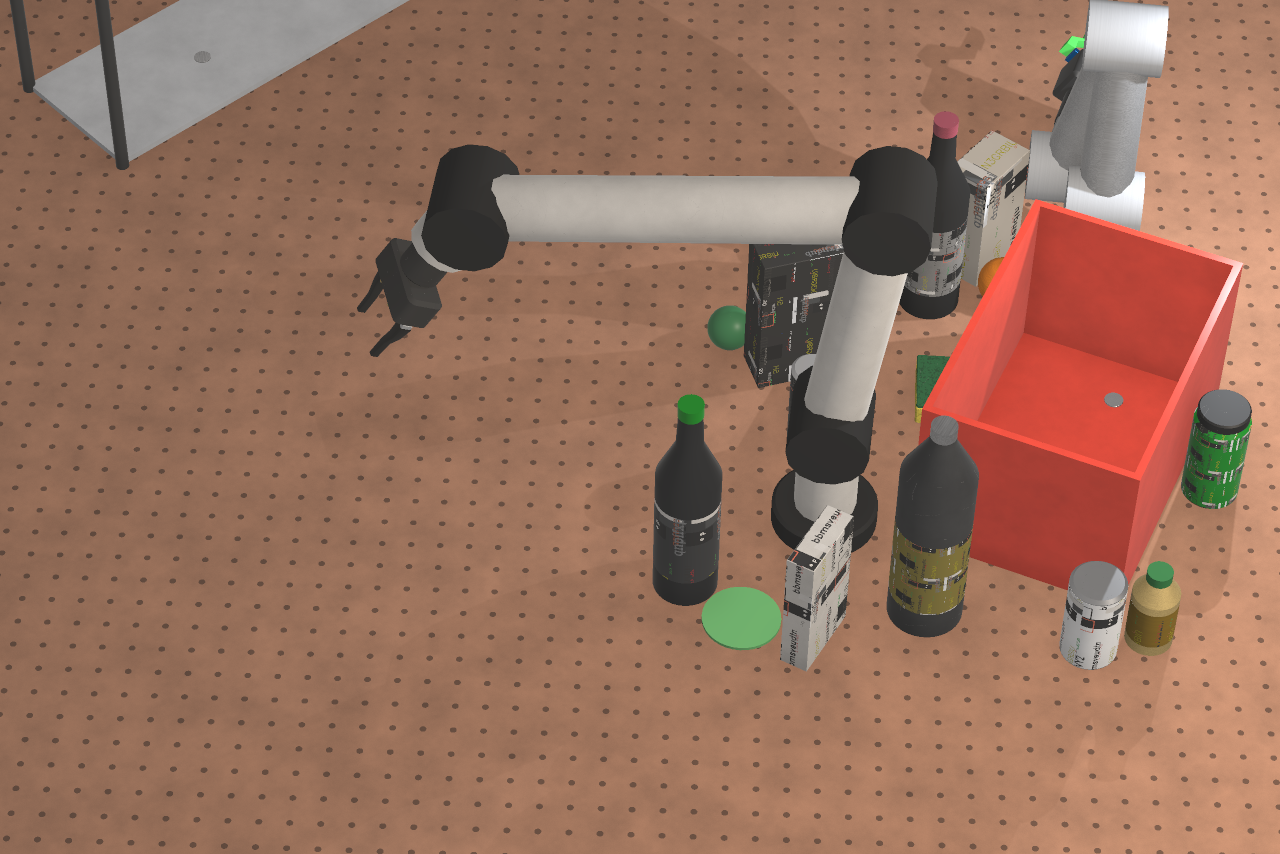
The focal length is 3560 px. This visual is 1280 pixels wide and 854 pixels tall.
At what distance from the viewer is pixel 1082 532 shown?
13.337ft

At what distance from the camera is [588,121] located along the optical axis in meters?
4.682

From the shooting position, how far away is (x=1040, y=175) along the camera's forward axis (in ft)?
14.378

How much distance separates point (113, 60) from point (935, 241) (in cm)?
105.6

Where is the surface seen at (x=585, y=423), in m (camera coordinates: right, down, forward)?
(-0.066, -0.004, 4.314)

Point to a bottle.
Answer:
[687, 512]

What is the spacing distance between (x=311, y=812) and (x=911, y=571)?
724 millimetres

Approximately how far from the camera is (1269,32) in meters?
4.821

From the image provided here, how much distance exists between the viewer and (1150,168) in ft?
15.206

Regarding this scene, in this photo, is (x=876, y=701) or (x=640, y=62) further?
(x=640, y=62)

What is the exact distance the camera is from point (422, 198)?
180.25 inches

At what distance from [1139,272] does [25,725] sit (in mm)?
1417

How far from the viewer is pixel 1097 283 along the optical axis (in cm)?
431.3

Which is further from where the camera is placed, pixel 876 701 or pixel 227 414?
pixel 227 414

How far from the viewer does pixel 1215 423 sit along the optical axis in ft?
13.545

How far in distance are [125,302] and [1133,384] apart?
4.113ft

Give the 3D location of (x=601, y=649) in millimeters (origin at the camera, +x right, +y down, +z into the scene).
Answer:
(-44, 255, 4075)
